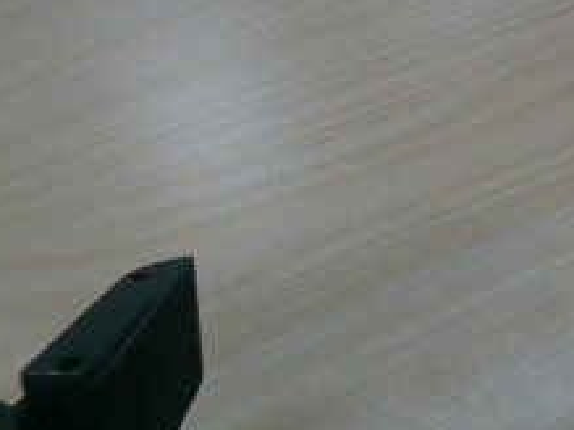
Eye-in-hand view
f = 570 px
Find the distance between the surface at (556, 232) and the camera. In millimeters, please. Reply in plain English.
In this image, the depth of the surface at (556, 232) is roughly 137 mm.
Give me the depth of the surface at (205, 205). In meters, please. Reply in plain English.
In this image, the depth of the surface at (205, 205) is roughly 0.165 m.
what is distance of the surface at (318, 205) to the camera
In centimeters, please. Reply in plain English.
From the lens, the surface at (318, 205) is about 15.7 cm away.
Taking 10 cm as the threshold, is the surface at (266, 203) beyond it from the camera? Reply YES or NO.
YES
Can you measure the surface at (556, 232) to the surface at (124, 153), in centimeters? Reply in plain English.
The surface at (556, 232) and the surface at (124, 153) are 13.1 cm apart.
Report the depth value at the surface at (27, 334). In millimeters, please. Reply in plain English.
The camera sees the surface at (27, 334) at a depth of 145 mm.
